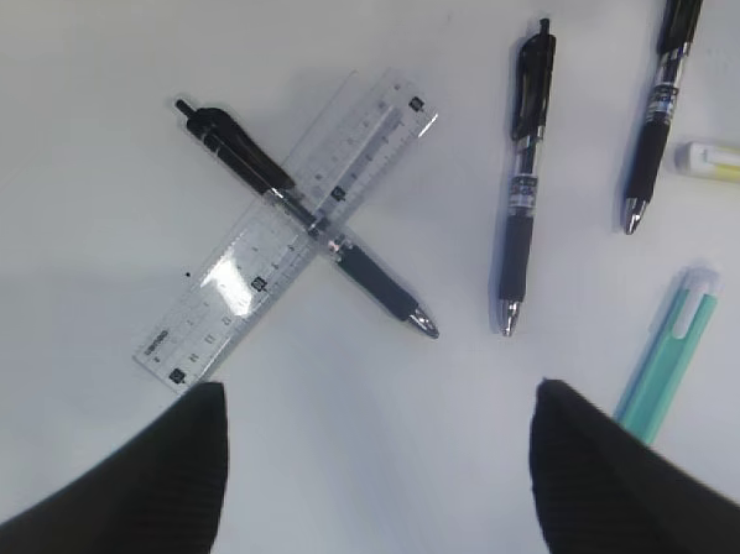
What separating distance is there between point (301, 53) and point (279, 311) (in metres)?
0.113

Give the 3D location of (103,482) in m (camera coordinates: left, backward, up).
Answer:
(0.036, -0.083, -0.027)

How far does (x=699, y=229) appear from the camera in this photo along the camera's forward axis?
0.295 m

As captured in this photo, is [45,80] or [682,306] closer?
[45,80]

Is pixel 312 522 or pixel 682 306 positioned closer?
pixel 312 522

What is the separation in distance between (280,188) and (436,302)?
0.085 m

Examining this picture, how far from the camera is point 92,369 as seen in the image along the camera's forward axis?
24.7 cm

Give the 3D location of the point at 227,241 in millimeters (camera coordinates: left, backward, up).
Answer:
(60, -256, 15)

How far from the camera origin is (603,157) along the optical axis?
288mm

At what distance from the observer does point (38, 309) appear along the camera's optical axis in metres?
0.244

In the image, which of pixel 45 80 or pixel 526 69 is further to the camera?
pixel 526 69

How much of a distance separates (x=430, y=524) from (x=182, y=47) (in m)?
0.230

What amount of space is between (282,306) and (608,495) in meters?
0.187

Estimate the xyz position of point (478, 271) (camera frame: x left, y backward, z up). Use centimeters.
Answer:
(-4.9, -27.5, 0.3)

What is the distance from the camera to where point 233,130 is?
0.832 feet

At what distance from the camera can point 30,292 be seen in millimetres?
244

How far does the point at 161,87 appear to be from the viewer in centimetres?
25.6

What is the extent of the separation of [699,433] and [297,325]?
19.5cm

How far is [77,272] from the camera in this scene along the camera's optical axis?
24.7 centimetres

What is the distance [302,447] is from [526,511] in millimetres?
104

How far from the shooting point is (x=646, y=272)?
28.9cm
